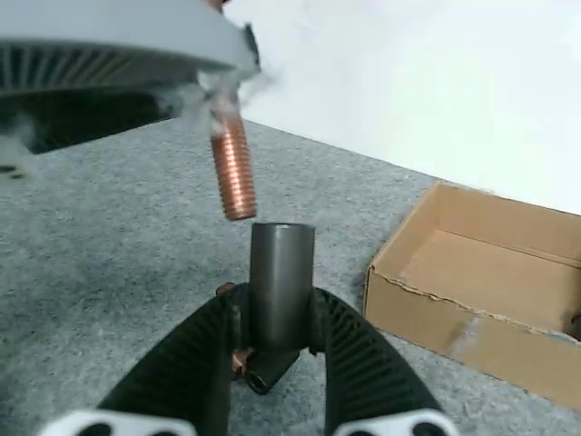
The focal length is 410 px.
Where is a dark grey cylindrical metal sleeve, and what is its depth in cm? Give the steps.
Location: (283, 247)
Edge pixels: (278, 349), (283, 223)
Size in pixels = sqrt((283 - 278)^2 + (349 - 223)^2) = 126 px
Actual size ≈ 3.4 cm
Depth = focal length * actual size / size in pixels = 410 * 3.4 / 126 = 11.1 cm
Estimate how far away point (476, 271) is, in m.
0.34
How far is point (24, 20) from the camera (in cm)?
6.7
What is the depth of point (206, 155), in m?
0.56
